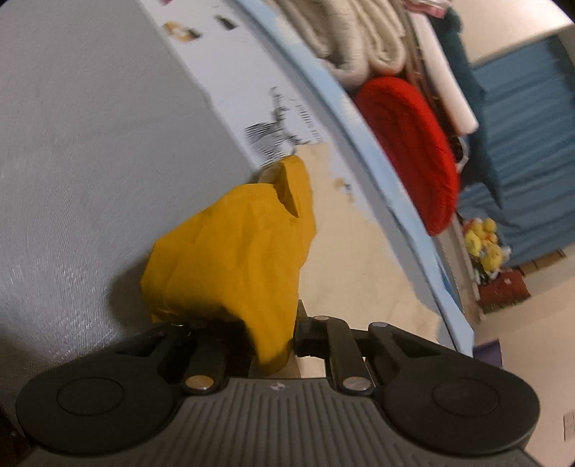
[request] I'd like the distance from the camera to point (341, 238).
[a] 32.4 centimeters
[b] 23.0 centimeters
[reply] [a]
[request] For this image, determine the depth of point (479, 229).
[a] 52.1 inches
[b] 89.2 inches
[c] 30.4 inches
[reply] [a]
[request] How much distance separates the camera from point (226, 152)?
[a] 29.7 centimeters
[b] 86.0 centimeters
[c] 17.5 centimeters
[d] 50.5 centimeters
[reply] [a]
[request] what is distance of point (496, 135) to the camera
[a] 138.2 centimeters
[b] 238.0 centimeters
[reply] [a]
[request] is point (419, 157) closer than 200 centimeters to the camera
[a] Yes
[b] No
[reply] [a]
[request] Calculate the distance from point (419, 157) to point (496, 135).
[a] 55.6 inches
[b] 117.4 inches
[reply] [a]
